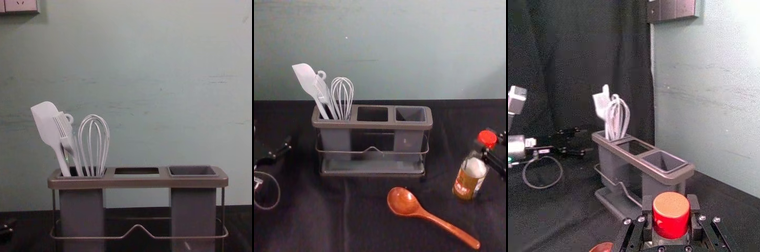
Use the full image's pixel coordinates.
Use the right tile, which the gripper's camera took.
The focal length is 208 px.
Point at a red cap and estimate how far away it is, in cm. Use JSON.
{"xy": [670, 214], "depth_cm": 13.4}
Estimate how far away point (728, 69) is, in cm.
78.7
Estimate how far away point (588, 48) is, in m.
0.895
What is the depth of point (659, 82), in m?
1.052
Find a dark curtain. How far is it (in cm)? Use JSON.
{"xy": [571, 63], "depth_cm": 88.0}
